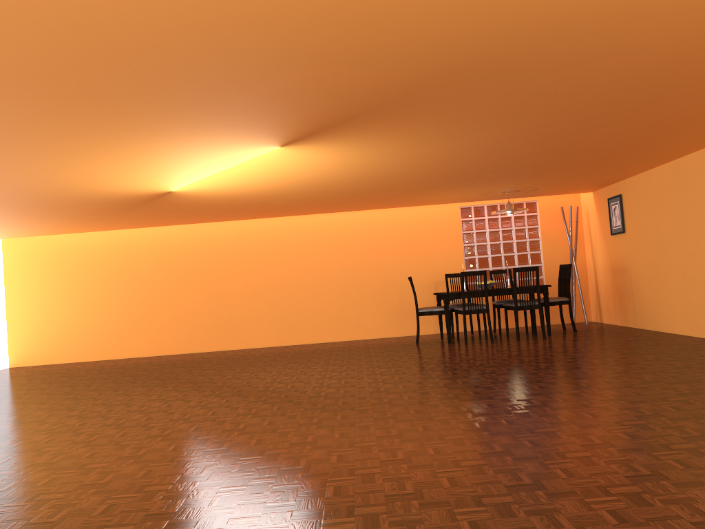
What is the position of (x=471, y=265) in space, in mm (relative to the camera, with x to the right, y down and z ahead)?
(1632, 14, 8390)

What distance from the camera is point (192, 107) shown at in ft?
10.2

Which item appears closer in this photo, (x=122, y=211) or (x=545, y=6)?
(x=545, y=6)

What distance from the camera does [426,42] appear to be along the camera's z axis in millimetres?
2510

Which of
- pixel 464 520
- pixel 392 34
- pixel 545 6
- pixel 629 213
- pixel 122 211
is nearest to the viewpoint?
pixel 464 520

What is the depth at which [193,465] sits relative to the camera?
272cm

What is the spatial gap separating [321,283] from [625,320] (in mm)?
3859

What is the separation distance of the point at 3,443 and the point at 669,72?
13.7 feet

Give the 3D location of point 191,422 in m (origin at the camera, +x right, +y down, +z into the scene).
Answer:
(-0.97, 0.95, 3.67)

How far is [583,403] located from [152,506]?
7.48ft

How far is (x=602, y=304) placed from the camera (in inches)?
313

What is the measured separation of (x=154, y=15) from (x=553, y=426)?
8.00 ft

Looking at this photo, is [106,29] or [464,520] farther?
[106,29]

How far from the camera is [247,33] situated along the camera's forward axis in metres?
2.29

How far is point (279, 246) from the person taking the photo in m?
8.39

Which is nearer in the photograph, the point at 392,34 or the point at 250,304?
the point at 392,34

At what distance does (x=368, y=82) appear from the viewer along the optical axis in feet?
9.67

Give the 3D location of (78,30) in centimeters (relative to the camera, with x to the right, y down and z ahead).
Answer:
(-97, -82, 215)

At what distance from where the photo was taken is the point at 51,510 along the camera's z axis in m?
2.27

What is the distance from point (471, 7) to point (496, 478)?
1.72 m

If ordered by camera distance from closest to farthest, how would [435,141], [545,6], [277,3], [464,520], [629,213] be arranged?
[464,520] → [277,3] → [545,6] → [435,141] → [629,213]

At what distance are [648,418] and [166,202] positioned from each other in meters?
4.75

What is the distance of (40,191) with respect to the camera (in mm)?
5017
